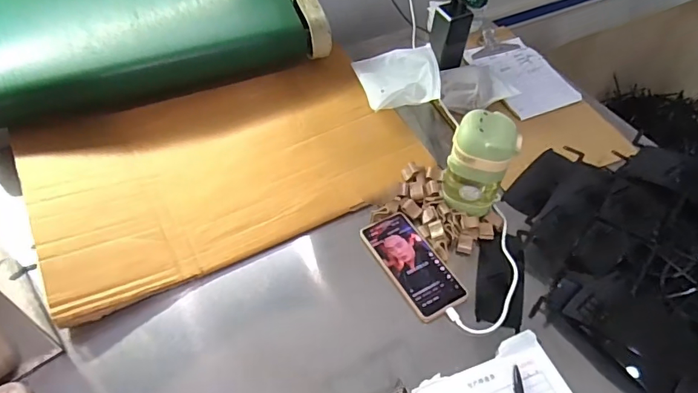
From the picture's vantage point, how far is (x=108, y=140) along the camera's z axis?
74.5 centimetres

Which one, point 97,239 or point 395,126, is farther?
point 395,126

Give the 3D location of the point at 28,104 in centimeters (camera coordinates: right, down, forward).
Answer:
(-46.8, -13.4, 69.7)

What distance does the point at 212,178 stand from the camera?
737 millimetres

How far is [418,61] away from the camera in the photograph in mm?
839

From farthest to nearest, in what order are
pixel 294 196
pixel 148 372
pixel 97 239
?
pixel 294 196
pixel 97 239
pixel 148 372

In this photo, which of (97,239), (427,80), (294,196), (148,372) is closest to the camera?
(148,372)

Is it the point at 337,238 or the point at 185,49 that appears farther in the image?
the point at 185,49

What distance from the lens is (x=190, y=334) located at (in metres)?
0.602

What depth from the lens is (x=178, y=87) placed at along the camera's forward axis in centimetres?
78.9

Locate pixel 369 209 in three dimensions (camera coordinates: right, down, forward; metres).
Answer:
(0.030, 0.020, 0.718)

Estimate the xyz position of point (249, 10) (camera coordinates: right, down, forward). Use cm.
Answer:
(-17.2, -32.2, 82.6)

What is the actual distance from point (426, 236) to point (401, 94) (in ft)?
0.875

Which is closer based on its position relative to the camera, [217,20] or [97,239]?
[97,239]

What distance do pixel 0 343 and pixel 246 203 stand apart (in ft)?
1.129

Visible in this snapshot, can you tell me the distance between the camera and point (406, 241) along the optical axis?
2.225ft

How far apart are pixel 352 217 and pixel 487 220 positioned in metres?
0.199

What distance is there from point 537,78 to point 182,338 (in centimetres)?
77.6

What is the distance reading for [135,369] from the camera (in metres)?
0.578

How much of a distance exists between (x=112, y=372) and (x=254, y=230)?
0.250 m

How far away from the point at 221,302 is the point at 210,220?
0.133 m

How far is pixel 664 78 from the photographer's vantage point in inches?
71.02

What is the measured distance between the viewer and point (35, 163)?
0.698m
